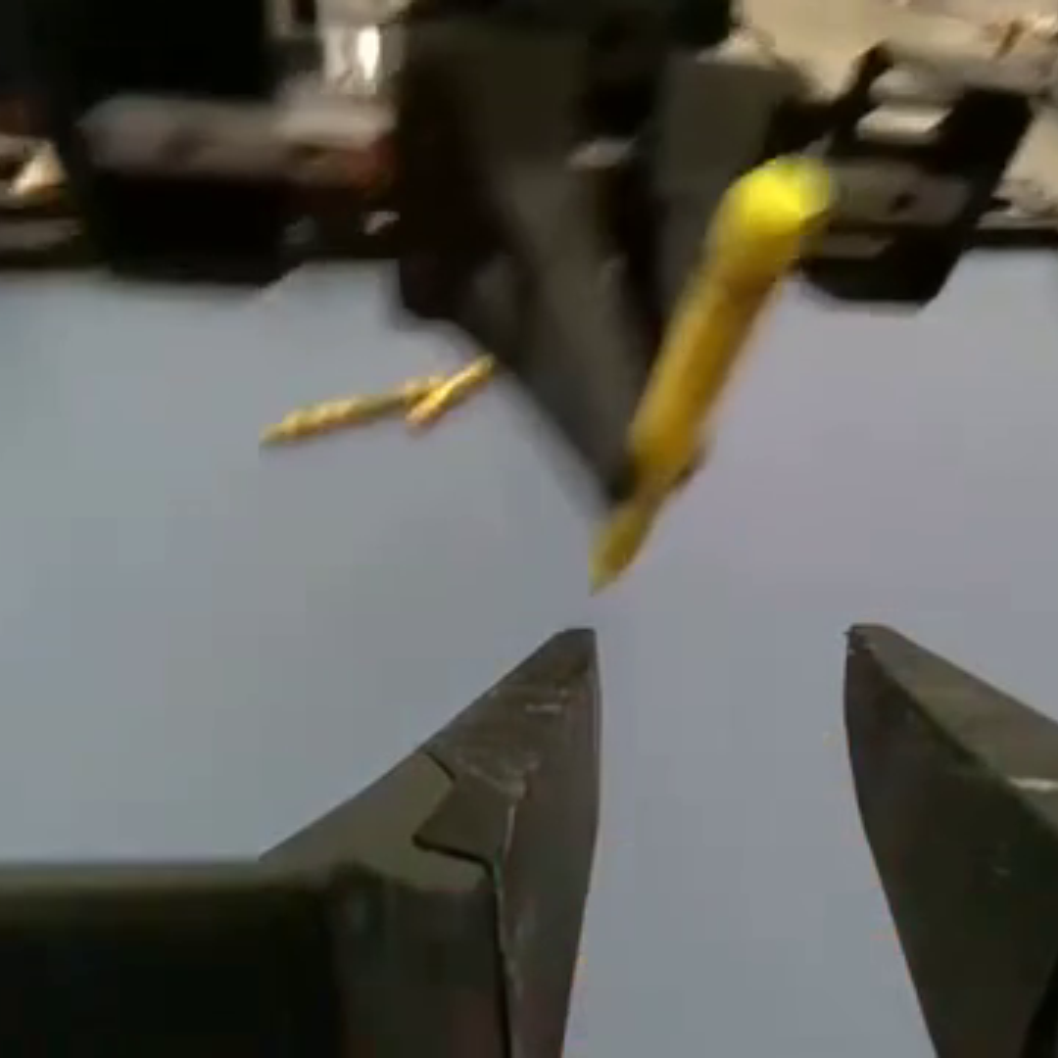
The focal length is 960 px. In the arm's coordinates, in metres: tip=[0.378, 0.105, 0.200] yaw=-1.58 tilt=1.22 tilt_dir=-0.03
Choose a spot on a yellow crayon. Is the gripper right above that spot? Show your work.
Yellow crayon: at (695, 324)
Where the gripper would land: below the image
Offset right in the image: about -0.004 m
Offset up in the image: about 0.033 m
Image right, in the arm's axes = (cos(yaw), sin(yaw)) = (cos(-1.58), sin(-1.58)) = (-0.009, -1.000)
Image up, in the arm's axes = (-sin(yaw), cos(yaw)) = (1.000, -0.009)
Move = offset right * image right + offset up * image up = -0.004 * (-0.009, -1.000) + 0.033 * (1.000, -0.009) = (0.033, 0.004) m
New position = tip + move = (0.378, 0.105) + (0.033, 0.004) = (0.411, 0.109) m
Distance to move = sqrt(0.033^2 + 0.004^2) = 0.033 m
Lined up (within 0.02 m)? 0.033 >= 0.02, so no
